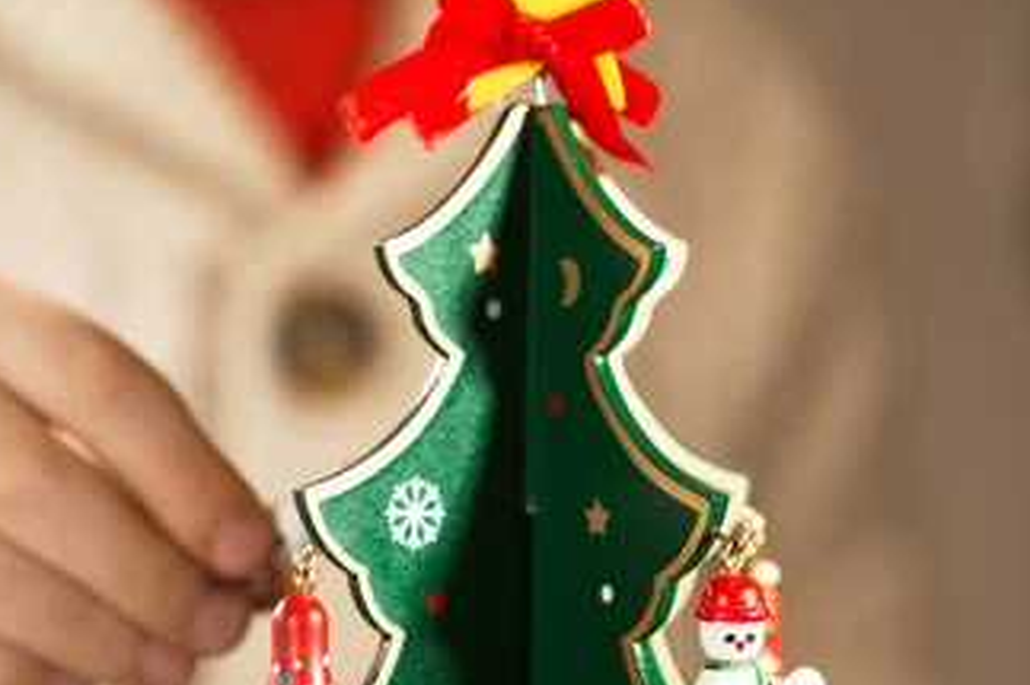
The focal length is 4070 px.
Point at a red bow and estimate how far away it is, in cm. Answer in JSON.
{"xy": [499, 46], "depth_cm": 69.0}
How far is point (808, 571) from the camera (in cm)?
106.5
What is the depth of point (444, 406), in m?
0.690
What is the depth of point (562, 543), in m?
0.694
